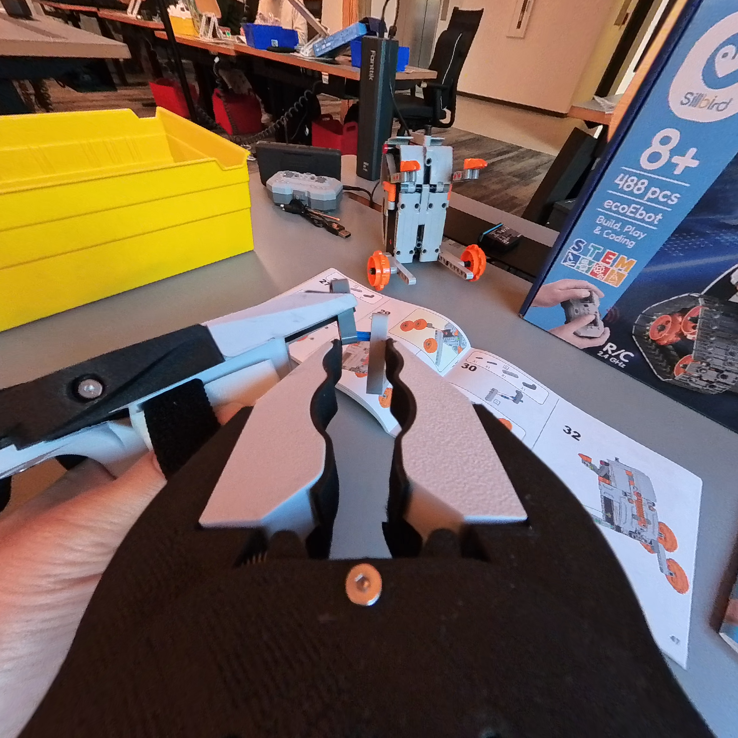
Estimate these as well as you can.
The yellow bin at column 120, row 207 sits 10 in from the camera.
The blue kit box at column 639, row 223 is at a depth of 9 in.
The distance between the camera and the grey controller at column 303, row 190 comes out to 17 in.
From the open instruction booklet at column 599, row 459 to the yellow bin at column 120, row 207 it is 17 in.
From the viewpoint of this photo, the open instruction booklet at column 599, row 459 is 9 in away.
Of the two, the surface at column 346, row 516 and the blue pin at column 360, row 336, the farther is the surface at column 346, row 516.
Looking through the camera, the surface at column 610, row 576 is about 2 in away.
